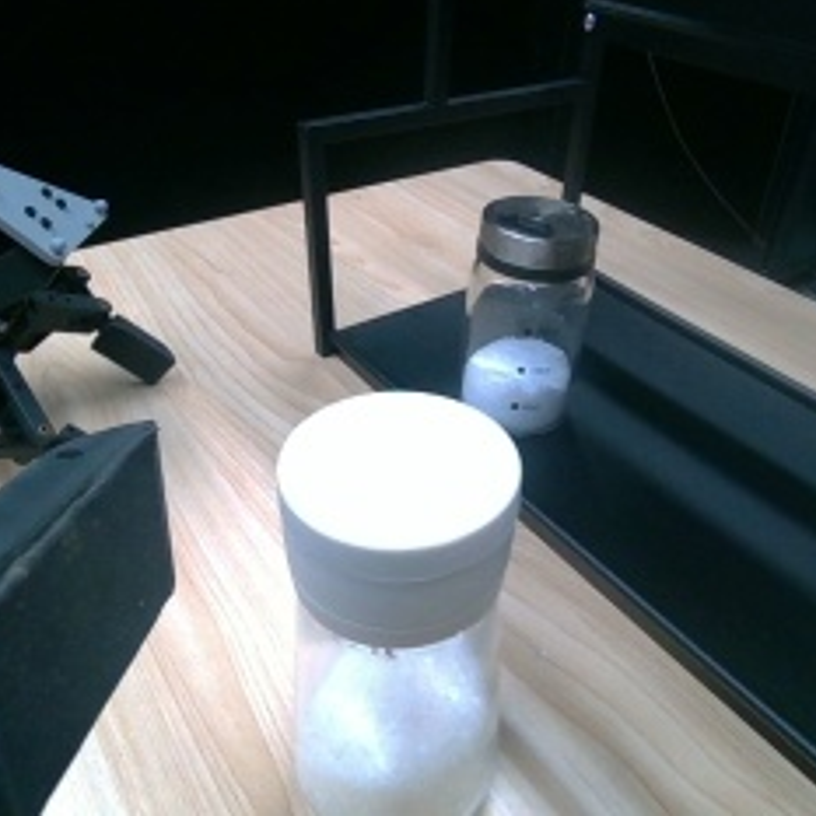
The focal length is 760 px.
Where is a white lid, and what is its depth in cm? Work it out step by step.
Pixel: (397, 464)
Endpoints: (399, 393), (399, 646)
Apparent size = 646 - 393 = 253 px
True size ≈ 5.3 cm
Depth = focal length · true size / apparent size = 760 · 5.3 / 253 = 15.9 cm
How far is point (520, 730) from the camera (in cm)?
25.1
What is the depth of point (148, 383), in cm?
39.8
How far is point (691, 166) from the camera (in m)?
1.839
